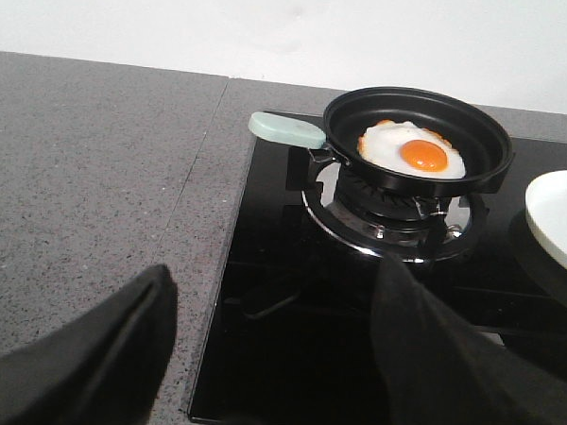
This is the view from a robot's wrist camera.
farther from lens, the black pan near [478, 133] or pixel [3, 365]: the black pan near [478, 133]
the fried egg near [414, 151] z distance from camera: 40.0 centimetres
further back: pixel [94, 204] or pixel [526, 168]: pixel [526, 168]
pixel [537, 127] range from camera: 64.0 centimetres
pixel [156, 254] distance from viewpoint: 39.2 centimetres
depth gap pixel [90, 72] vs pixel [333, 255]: 25.5 centimetres
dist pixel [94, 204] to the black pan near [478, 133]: 36.6 centimetres
